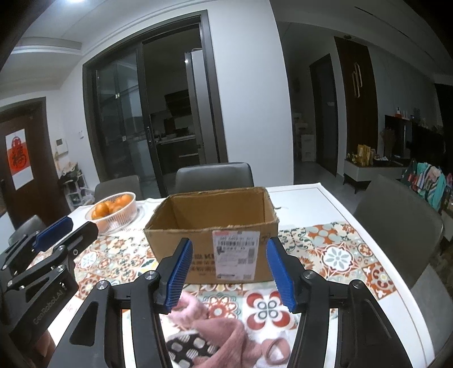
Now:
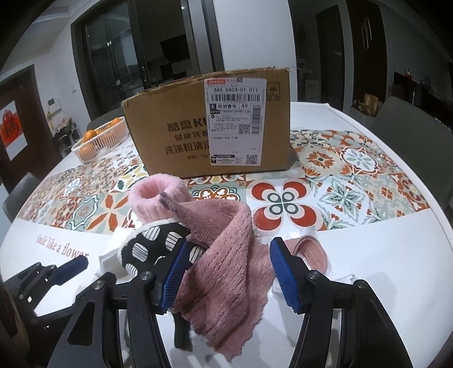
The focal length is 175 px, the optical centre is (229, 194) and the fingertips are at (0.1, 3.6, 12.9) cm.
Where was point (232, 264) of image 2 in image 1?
[232, 357]
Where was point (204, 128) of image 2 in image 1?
[212, 259]
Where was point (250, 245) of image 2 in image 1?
[243, 344]
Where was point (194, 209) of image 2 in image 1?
[209, 327]
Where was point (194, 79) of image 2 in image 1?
[204, 229]
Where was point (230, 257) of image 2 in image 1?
[231, 354]
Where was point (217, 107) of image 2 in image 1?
[222, 249]
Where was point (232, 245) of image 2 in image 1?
[232, 348]
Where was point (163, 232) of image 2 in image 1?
[192, 338]
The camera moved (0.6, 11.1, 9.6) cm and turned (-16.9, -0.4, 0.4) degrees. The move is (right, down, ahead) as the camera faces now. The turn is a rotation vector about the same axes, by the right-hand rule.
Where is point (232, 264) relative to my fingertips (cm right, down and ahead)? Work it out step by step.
Same point in image 1: (232, 357)
Lens distortion: too large to triangulate
Depth by eye: about 11.9 cm
Right of the camera: about 0.3 cm
Down from the camera: about 5.0 cm
Offset = (right, down, depth) - fingertips = (0.3, 5.0, 11.9) - (0.1, 3.6, 12.9) = (0.2, 1.4, -1.0) cm
Is that point where the fingertips would close? maybe
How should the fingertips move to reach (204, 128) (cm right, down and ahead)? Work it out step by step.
Same point in image 1: (212, 259)
Lens distortion: too large to triangulate
Depth by eye: about 21.6 cm
Right of the camera: about -3.2 cm
Down from the camera: about -8.7 cm
Offset = (right, down, depth) - fingertips = (-3.2, -8.7, 21.6) - (0.1, 3.6, 12.9) = (-3.3, -12.3, 8.7) cm
Is that point where the fingertips would close? no
